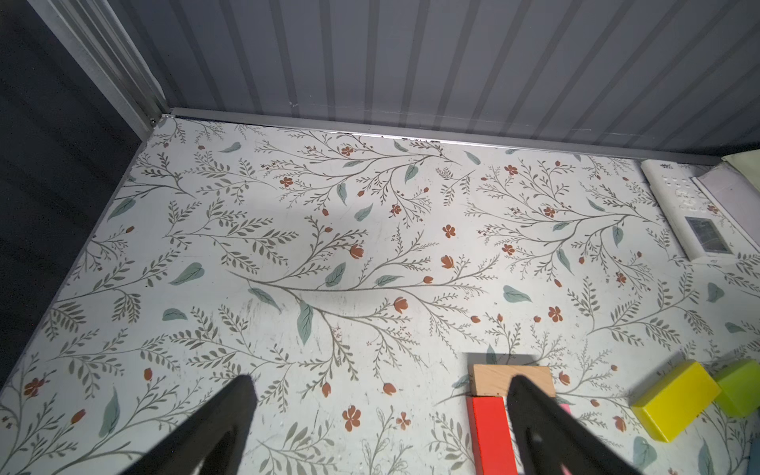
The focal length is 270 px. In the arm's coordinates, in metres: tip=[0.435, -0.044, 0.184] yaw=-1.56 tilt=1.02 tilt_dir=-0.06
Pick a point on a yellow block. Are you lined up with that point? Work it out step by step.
Yellow block: pixel (682, 394)
Going straight down, the gripper lands at: (359, 401)
Gap right in the picture ≈ 0.306 m
Gap up in the picture ≈ 0.004 m
Picture right, in the arm's axes = (cos(yaw), sin(yaw)) = (cos(-1.56), sin(-1.56)) = (0.011, -1.000)
Picture up, in the arm's axes = (-sin(yaw), cos(yaw)) = (1.000, 0.011)
Move = gap right × picture right + gap up × picture up = 0.306 × (0.011, -1.000) + 0.004 × (1.000, 0.011) = (0.007, -0.306) m
Target = tip + move = (0.435, -0.044) + (0.007, -0.306) = (0.442, -0.350) m
Distance to move = √(0.007² + (-0.306)²) = 0.306 m
Lined up (within 0.02 m)? 0.306 ≥ 0.02, so no
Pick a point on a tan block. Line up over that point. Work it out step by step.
Tan block: pixel (492, 377)
Going straight down, the gripper lands at: (359, 401)
Gap right in the picture ≈ 0.120 m
Gap up in the picture ≈ 0.018 m
Picture right, in the arm's axes = (cos(yaw), sin(yaw)) = (cos(-1.56), sin(-1.56)) = (0.011, -1.000)
Picture up, in the arm's axes = (-sin(yaw), cos(yaw)) = (1.000, 0.011)
Move = gap right × picture right + gap up × picture up = 0.120 × (0.011, -1.000) + 0.018 × (1.000, 0.011) = (0.019, -0.120) m
Target = tip + move = (0.435, -0.044) + (0.019, -0.120) = (0.454, -0.164) m
Distance to move = √(0.019² + (-0.120)²) = 0.121 m
Already lined up (within 0.02 m)? 0.121 ≥ 0.02, so no
